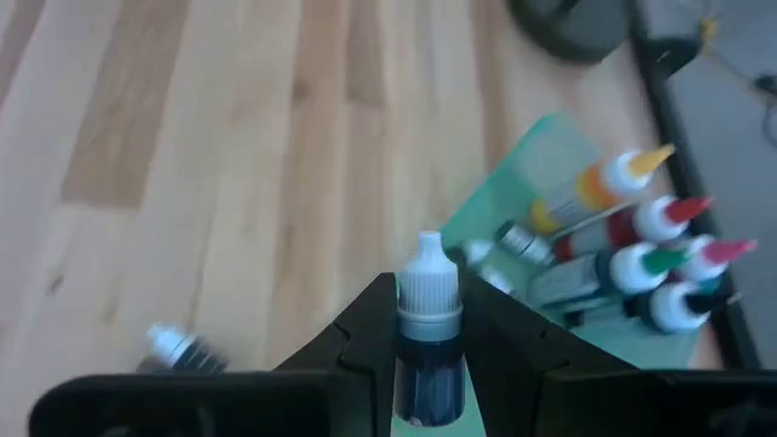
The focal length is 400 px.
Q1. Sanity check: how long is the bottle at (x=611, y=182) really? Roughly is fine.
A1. 4 inches

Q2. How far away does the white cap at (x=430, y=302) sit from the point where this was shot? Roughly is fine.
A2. 4 inches

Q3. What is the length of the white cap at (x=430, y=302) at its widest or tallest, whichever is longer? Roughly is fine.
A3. 1 inch

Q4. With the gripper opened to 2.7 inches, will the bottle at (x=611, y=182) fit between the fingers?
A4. yes

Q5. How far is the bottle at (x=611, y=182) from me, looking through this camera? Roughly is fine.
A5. 11 inches

